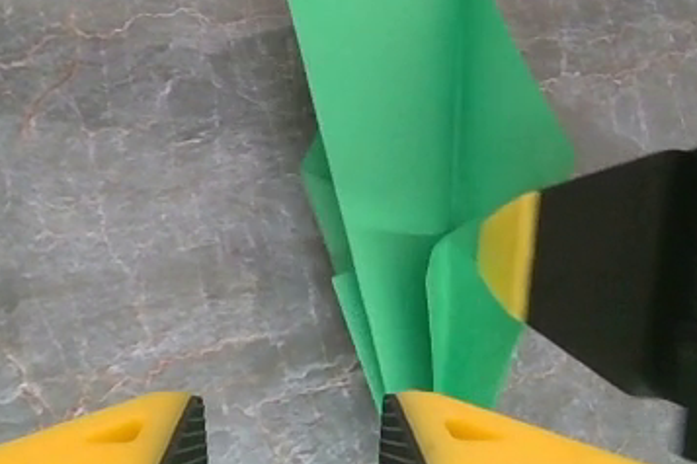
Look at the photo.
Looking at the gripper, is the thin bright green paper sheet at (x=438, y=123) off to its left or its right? Right.
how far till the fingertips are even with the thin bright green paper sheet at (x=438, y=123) 0.171m.
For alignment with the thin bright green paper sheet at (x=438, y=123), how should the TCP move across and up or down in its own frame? Right 0.049m, down 0.036m.
